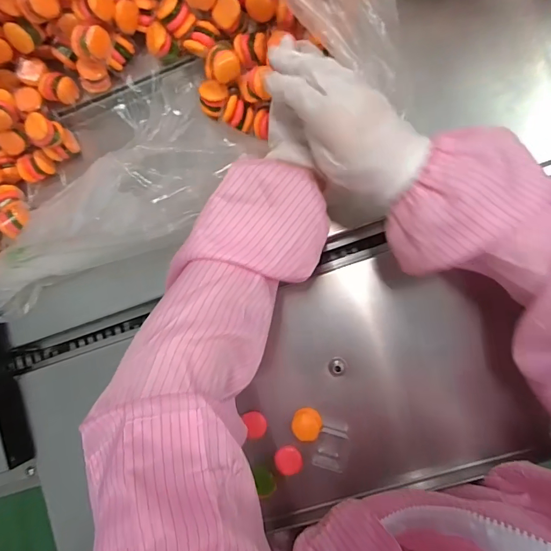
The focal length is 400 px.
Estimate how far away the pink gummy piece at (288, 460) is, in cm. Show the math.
Edges: (288, 445), (288, 476)
Real size: about 3.2 cm
Size in pixels = 476 - 445 = 31 px
Distance = focal length * real size / size in pixels = 400 * 3.2 / 31 = 41.3 cm
